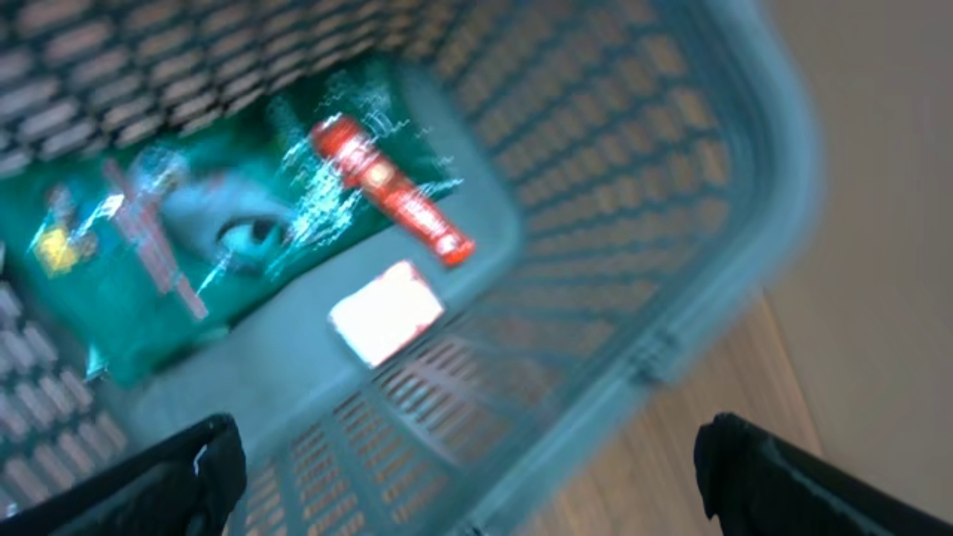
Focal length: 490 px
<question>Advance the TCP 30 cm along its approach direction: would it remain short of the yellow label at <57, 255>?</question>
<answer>No.</answer>
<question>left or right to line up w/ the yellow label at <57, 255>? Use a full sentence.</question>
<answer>Relative to the end effector, the yellow label at <57, 255> falls on the left.</answer>
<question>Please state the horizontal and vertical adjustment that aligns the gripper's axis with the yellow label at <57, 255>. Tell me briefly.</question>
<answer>Shift 26.9 cm left and 5.5 cm down.</answer>
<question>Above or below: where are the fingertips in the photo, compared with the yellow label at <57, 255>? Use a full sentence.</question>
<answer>In the photo, the fingertips are below the yellow label at <57, 255>.</answer>
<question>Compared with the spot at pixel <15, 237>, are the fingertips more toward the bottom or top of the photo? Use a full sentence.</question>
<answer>The fingertips are closer to the bottom edge than the spot at pixel <15, 237>.</answer>
